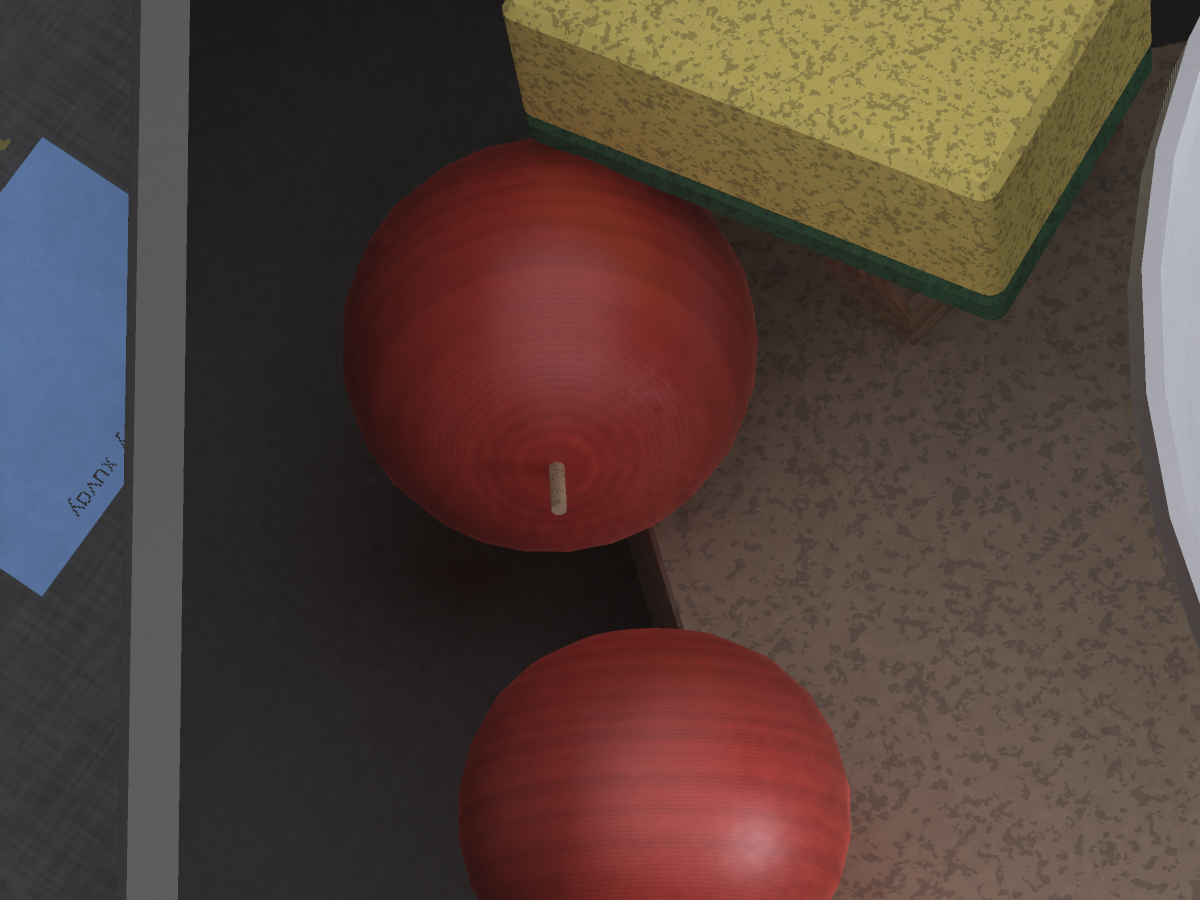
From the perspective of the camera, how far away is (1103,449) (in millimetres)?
806

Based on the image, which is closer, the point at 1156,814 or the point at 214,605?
the point at 1156,814

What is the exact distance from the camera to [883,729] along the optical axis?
780 mm

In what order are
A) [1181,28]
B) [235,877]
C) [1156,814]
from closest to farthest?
[1156,814] → [235,877] → [1181,28]

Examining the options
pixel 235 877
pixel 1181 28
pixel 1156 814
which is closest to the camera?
pixel 1156 814

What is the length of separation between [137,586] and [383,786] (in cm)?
22.3

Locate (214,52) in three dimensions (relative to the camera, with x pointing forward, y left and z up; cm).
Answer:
(88.2, 7.1, 7.3)

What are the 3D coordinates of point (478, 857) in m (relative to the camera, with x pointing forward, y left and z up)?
(0.733, 0.019, -0.063)

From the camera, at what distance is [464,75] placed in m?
0.886

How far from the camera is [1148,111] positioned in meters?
0.843

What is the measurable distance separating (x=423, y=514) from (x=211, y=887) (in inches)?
3.08

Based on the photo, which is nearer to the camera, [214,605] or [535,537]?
[535,537]

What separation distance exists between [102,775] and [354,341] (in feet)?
0.377

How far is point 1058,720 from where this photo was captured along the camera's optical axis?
0.779 meters

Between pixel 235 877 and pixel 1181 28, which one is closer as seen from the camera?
pixel 235 877

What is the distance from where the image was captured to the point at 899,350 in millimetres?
819

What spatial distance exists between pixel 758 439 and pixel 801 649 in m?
0.042

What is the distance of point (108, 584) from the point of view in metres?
0.856

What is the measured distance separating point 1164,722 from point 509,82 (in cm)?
19.1

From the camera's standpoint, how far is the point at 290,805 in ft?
2.774

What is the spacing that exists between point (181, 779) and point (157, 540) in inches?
8.56

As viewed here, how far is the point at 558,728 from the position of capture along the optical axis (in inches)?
28.47

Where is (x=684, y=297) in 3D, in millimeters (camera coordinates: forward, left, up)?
(763, -13, 24)
